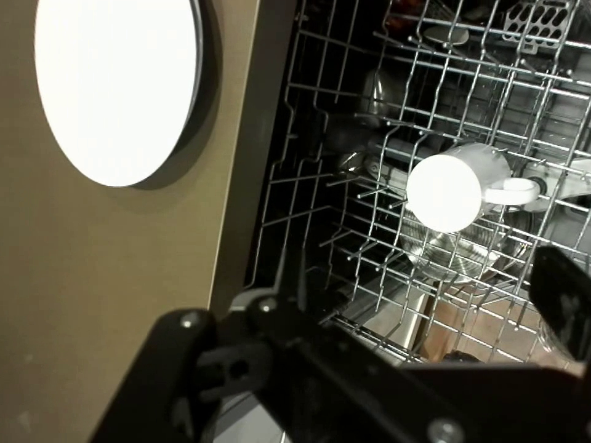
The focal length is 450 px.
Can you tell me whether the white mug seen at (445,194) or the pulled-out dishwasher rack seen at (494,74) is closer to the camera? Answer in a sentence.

Between the white mug seen at (445,194) and the pulled-out dishwasher rack seen at (494,74), the one more in the foreground is the white mug.

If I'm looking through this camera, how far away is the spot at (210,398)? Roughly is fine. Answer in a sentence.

Relative to the camera, the spot at (210,398) sits at a depth of 115mm.

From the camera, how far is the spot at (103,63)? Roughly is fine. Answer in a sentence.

The spot at (103,63) sits 388mm from the camera.

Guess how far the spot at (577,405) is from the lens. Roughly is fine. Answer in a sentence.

Looking through the camera, the spot at (577,405) is about 70mm away.

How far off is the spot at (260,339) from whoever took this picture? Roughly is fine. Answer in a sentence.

From the look of it, the spot at (260,339) is 109mm from the camera.

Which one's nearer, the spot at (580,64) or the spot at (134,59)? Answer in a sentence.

Measured from the camera, the closer of the spot at (580,64) and the spot at (134,59) is the spot at (134,59).

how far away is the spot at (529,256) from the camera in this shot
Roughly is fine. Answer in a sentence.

The spot at (529,256) appears at a camera distance of 520mm.

